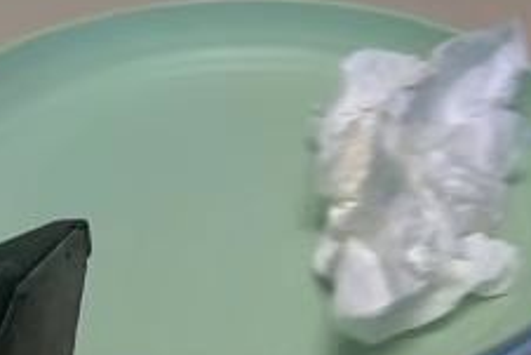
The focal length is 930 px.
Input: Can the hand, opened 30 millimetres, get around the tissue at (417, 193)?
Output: no
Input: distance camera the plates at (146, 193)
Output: 25.6 centimetres
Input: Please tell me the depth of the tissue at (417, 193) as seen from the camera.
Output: 19.5 centimetres
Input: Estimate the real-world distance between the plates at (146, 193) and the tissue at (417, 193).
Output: 8.9 centimetres
